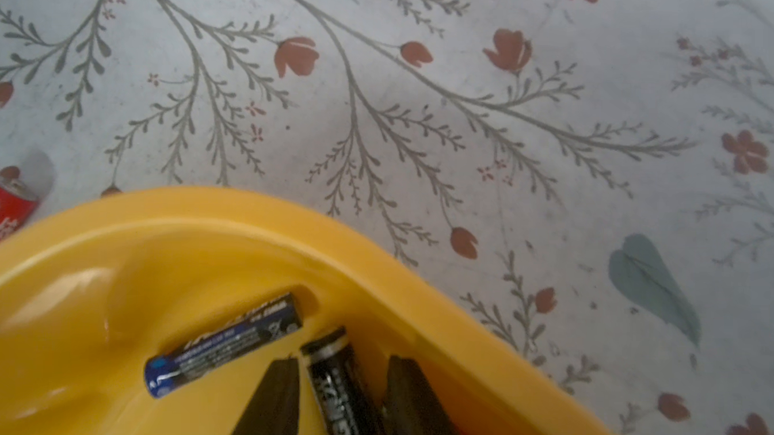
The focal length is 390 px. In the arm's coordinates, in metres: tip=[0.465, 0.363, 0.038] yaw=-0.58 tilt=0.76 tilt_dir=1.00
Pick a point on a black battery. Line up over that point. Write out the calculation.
Black battery: at (338, 400)
Spot straight below the gripper: (344, 378)
Error right in the image ~ -0.001 m
Error up in the image ~ -0.006 m
Image right, in the arm's axes = (cos(yaw), sin(yaw)) = (cos(-0.58), sin(-0.58)) = (0.836, -0.548)
Image up, in the arm's axes = (-sin(yaw), cos(yaw)) = (0.548, 0.836)
Move = error right * image right + error up * image up = -0.001 * (0.836, -0.548) + (-0.006) * (0.548, 0.836) = (-0.004, -0.004) m
Target = tip + move = (0.465, 0.363) + (-0.004, -0.004) = (0.461, 0.359) m
Length of the move = sqrt((-0.004)**2 + (-0.004)**2) = 0.006 m
Lined up before moving (within 0.02 m)? 0.006 < 0.02, so yes
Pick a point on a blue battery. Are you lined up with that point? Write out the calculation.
Blue battery: at (225, 344)
Spot straight below the gripper: (344, 378)
Error right in the image ~ -0.032 m
Error up in the image ~ 0.007 m
Image right, in the arm's axes = (cos(yaw), sin(yaw)) = (cos(-0.58), sin(-0.58)) = (0.836, -0.548)
Image up, in the arm's axes = (-sin(yaw), cos(yaw)) = (0.548, 0.836)
Move = error right * image right + error up * image up = -0.032 * (0.836, -0.548) + 0.007 * (0.548, 0.836) = (-0.023, 0.023) m
Target = tip + move = (0.465, 0.363) + (-0.023, 0.023) = (0.442, 0.386) m
Length of the move = sqrt((-0.023)**2 + 0.023**2) = 0.033 m
Lined up (within 0.02 m)? 0.033 >= 0.02, so no
